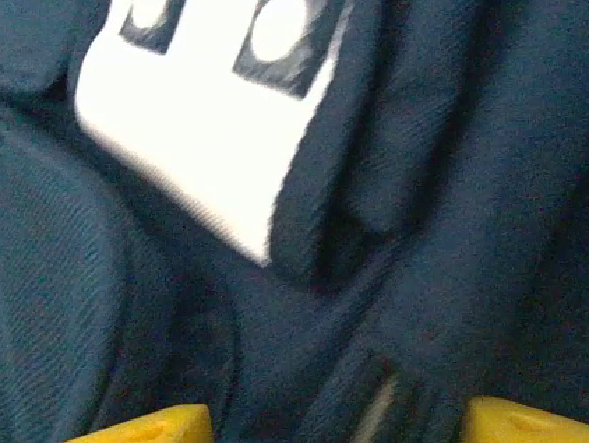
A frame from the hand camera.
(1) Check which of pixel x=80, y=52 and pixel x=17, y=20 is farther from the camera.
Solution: Pixel x=17, y=20 is further.
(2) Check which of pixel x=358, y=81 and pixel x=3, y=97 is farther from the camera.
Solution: Pixel x=3, y=97 is further.
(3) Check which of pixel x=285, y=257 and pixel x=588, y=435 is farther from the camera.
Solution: Pixel x=285, y=257 is further.
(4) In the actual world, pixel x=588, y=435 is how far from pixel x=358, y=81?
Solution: That's roughly 0.063 m.
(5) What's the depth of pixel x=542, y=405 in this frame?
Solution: I'd say 0.090 m.
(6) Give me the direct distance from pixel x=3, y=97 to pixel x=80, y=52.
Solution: Looks like 0.060 m.
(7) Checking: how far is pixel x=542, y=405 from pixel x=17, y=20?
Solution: It comes to 0.212 m.
